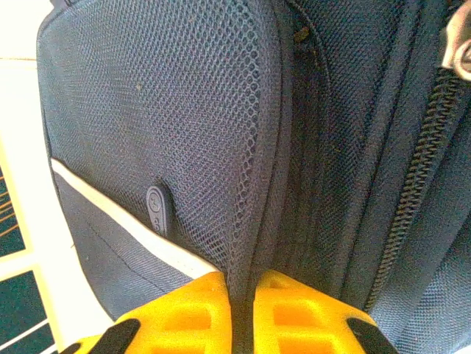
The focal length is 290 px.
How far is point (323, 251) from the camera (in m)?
0.098
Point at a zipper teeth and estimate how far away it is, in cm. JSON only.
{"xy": [444, 96], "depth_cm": 7.3}
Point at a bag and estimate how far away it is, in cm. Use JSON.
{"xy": [303, 180], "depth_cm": 9.4}
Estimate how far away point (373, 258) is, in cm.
9.2
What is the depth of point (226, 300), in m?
0.071
